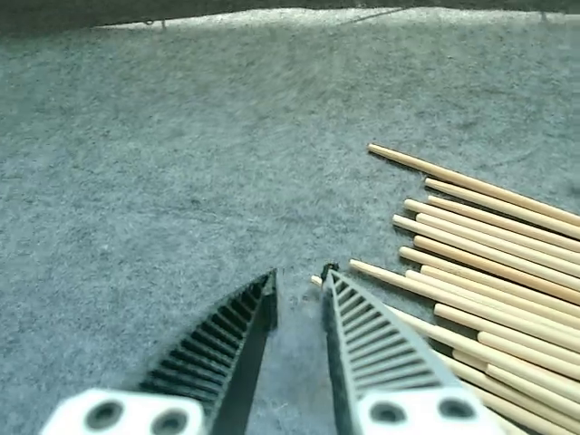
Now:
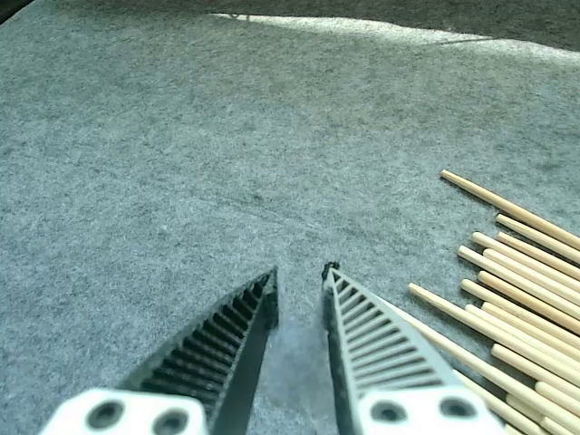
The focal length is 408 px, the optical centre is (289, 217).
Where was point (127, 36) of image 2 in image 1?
[42, 60]
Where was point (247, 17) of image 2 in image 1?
[163, 22]
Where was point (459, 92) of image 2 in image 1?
[377, 66]
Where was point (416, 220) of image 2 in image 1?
[350, 197]
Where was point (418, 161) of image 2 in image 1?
[345, 140]
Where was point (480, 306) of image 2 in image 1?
[419, 270]
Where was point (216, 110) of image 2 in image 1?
[143, 121]
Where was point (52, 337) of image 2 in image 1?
[4, 378]
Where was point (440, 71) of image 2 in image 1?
[356, 48]
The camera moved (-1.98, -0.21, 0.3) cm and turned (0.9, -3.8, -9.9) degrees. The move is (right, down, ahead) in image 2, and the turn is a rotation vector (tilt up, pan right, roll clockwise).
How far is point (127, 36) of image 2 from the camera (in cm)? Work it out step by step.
Same point in image 1: (42, 60)
Lens distortion: small
With the camera's turn undone = (42, 60) rotated by (-0.9, 3.8, 9.9) degrees = (107, 36)
Shift in x = 107 - 127 = -20 px
Pixels from centre = 107 - 289 = -182 px
Depth = (focal length × move right - pixels from centre × move ahead) / shift = (408 × (-1.98) - (-182) × 0.3) / (-20) = (-807.84 - (-54.6)) / (-20) = -753.24 / (-20) = 37.7 cm
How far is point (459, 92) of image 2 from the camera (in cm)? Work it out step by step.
Same point in image 1: (377, 66)
Lens distortion: small
With the camera's turn undone = (377, 66) rotated by (-0.9, 3.8, 9.9) degrees = (430, 90)
Shift in x = 430 - 459 = -29 px
Pixels from centre = 430 - 289 = 141 px
Depth = (focal length × move right - pixels from centre × move ahead) / shift = (408 × (-1.98) - 141 × 0.3) / (-29) = (-807.84 - 42.3) / (-29) = -850.14 / (-29) = 29.3 cm
